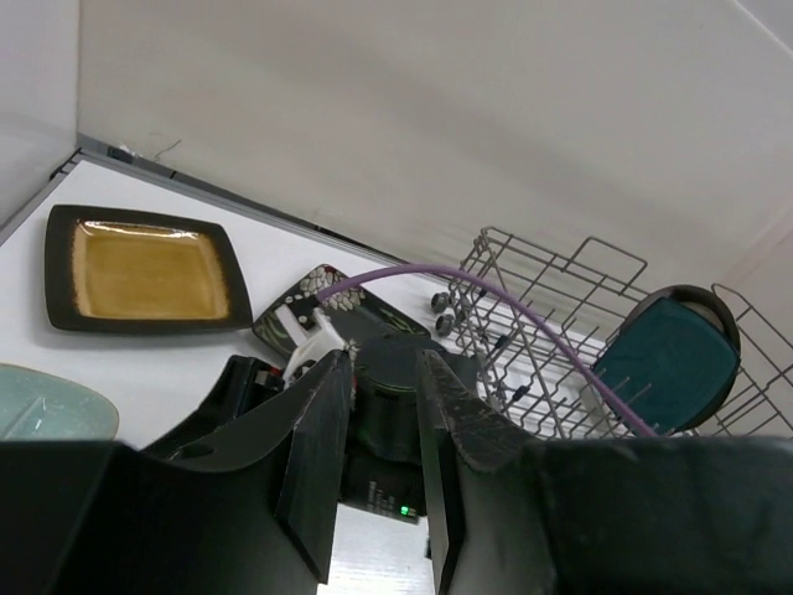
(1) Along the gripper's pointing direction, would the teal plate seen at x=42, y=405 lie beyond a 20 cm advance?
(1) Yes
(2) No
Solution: 2
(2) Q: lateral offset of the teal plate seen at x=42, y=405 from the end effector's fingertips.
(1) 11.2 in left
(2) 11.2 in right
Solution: 1
